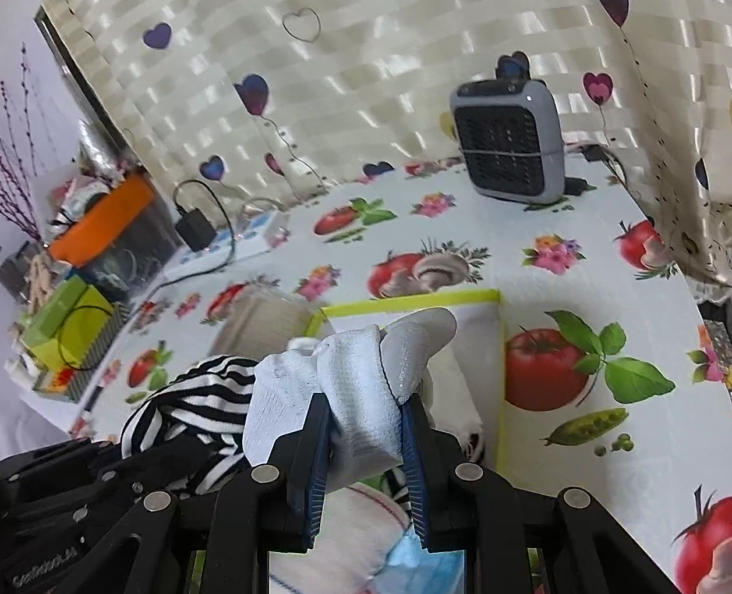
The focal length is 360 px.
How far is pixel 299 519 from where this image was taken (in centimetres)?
6.5

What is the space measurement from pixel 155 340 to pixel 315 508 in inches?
19.68

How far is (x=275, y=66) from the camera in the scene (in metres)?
0.404

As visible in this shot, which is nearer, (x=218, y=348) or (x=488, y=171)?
(x=218, y=348)

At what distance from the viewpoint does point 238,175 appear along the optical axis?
57.8 centimetres

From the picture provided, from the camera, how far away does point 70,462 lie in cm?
12.0

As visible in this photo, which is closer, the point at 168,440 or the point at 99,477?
the point at 99,477

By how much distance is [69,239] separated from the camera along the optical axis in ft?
1.709

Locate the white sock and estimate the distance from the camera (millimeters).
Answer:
[341,396], 110 millimeters

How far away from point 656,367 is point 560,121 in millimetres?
374

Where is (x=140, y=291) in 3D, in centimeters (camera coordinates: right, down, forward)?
(-48.0, -1.8, 65.5)

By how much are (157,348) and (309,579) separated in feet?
1.446

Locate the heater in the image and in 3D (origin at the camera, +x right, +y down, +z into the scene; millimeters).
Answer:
(507, 143), at (138, -151, 308)

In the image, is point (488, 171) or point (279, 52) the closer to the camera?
point (488, 171)

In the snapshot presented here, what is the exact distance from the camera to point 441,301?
260 millimetres

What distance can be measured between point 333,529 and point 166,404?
0.312 feet

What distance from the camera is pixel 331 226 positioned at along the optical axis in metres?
0.483

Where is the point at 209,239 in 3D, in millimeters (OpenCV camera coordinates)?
(-266, -100, 566)

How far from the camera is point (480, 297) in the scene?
9.73 inches
